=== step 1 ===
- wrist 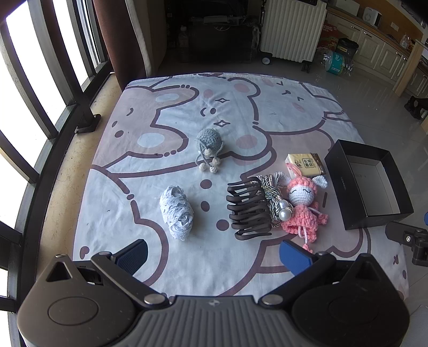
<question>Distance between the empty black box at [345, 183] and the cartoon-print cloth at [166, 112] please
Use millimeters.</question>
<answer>Around 447 mm</answer>
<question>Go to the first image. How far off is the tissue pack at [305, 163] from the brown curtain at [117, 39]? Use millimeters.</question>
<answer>Around 614 mm</answer>
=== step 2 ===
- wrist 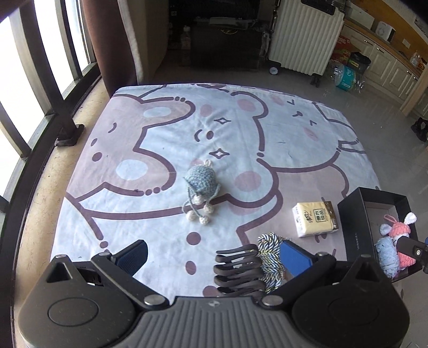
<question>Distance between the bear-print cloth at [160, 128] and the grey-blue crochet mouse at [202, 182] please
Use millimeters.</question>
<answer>Around 195 mm</answer>
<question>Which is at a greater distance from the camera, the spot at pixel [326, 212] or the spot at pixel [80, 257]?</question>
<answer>The spot at pixel [326, 212]</answer>
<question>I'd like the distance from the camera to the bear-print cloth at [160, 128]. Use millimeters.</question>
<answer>Around 402 mm</answer>
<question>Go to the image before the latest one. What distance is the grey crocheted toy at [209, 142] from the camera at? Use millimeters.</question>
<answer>Around 361 mm</answer>
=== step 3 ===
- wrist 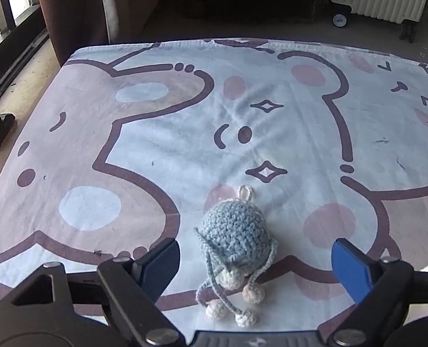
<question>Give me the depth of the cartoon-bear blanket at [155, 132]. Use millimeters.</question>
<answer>Around 332 mm</answer>
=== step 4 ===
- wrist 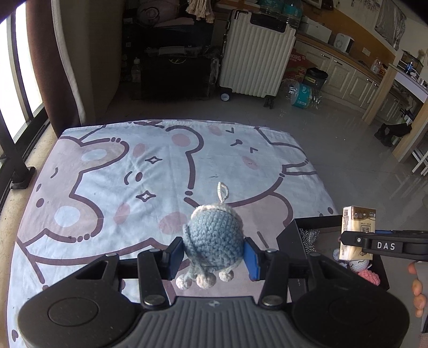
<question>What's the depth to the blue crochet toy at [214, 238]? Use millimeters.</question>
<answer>Around 132 mm</answer>
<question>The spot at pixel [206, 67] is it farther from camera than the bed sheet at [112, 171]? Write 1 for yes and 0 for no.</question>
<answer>1</answer>
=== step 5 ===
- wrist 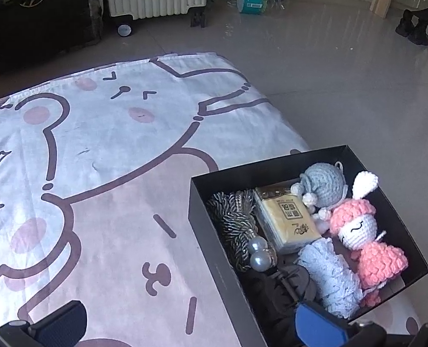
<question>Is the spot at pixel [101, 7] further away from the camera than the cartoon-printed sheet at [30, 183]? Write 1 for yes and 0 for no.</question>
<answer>1</answer>
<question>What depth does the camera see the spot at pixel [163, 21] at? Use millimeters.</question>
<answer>Around 1116 mm</answer>
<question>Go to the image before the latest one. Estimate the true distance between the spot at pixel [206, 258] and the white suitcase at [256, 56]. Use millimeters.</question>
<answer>Around 1061 mm</answer>
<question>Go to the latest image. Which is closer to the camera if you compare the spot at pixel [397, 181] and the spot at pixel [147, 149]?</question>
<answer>The spot at pixel [147, 149]</answer>
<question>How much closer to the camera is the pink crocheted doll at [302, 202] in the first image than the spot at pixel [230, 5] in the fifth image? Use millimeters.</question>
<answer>925 mm</answer>
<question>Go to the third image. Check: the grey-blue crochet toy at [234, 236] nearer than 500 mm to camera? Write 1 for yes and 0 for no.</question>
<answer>1</answer>
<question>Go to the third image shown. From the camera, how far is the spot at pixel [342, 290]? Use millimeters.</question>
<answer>Around 215 mm</answer>
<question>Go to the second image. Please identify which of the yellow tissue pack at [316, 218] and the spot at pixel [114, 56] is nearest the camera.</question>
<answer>The yellow tissue pack at [316, 218]</answer>
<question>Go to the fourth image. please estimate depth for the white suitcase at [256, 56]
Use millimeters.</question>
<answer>Around 834 mm</answer>
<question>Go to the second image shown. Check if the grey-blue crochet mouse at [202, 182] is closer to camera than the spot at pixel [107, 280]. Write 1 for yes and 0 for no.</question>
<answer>0</answer>
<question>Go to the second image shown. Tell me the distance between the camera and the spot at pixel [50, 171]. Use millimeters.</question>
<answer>Around 396 mm</answer>
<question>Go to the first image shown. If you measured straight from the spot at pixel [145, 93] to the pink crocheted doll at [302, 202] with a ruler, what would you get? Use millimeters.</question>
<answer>Around 513 mm</answer>
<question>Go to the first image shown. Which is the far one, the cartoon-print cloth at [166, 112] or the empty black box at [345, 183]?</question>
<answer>The cartoon-print cloth</answer>
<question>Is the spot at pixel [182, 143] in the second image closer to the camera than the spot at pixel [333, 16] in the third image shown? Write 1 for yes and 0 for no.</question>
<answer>1</answer>
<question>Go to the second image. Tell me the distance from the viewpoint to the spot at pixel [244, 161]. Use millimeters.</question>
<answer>Around 371 mm</answer>
